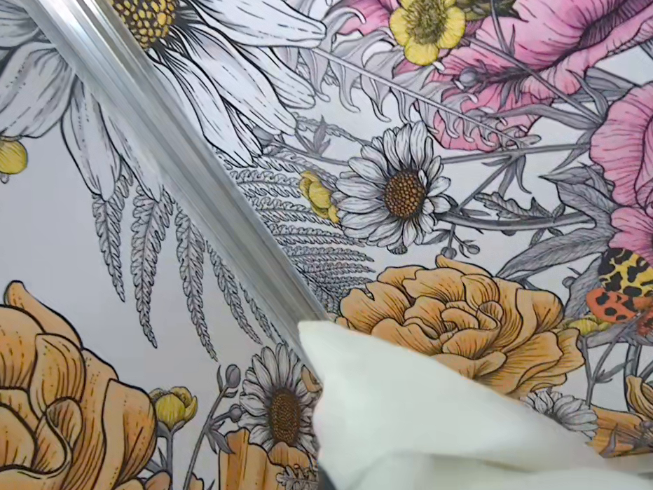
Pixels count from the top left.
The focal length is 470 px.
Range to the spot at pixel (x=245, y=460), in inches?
Its depth is about 17.5 in.

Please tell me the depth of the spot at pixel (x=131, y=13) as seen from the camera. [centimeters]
Depth: 41.0 cm.

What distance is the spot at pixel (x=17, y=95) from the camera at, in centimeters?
Roughly 35.5 cm from the viewpoint.

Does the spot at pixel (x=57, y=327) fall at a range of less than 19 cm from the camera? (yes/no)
no

